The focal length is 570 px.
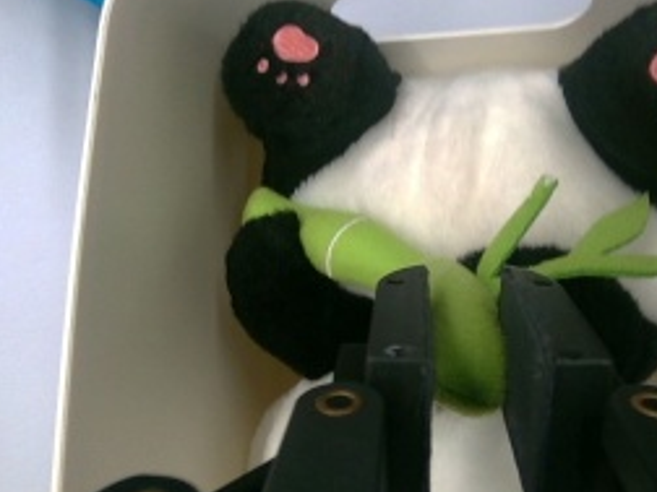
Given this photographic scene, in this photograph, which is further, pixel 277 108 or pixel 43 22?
pixel 43 22

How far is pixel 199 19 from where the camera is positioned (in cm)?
17.1

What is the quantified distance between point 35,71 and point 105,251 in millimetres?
244

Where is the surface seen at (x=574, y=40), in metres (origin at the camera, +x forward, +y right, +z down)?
(0.181, 0.082, -0.069)

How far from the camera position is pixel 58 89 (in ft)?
1.08

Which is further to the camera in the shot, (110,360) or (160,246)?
(160,246)

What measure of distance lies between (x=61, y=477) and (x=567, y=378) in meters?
0.10

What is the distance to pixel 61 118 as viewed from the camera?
32.4 centimetres

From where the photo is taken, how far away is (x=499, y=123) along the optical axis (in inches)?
6.15

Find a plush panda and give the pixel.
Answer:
[467,154]

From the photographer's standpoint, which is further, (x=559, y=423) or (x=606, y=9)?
(x=606, y=9)

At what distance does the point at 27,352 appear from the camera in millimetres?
294

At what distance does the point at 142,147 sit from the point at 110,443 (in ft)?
0.24

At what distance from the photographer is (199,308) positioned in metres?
0.17

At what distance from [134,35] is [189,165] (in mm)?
36

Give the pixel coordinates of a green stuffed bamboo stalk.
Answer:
[465, 331]

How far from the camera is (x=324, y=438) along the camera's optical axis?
63 millimetres

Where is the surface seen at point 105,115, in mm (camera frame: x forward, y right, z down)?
(141, -51, -30)

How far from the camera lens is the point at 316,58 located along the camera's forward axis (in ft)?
0.53
